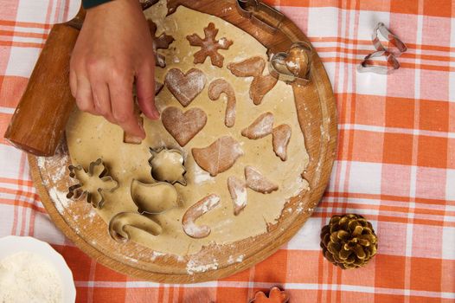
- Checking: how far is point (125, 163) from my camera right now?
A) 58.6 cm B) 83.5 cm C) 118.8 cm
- B
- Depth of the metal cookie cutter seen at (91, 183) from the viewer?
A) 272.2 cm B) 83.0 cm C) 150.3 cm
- B
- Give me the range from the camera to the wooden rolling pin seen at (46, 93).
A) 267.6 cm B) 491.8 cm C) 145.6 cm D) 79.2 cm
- D
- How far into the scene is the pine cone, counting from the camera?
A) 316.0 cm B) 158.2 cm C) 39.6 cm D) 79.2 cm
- D
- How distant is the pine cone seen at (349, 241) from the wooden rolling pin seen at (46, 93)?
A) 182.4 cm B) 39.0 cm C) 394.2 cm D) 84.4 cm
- B
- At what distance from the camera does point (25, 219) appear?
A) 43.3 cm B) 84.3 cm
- B
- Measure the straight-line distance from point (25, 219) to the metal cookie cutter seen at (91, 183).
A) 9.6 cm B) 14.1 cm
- A
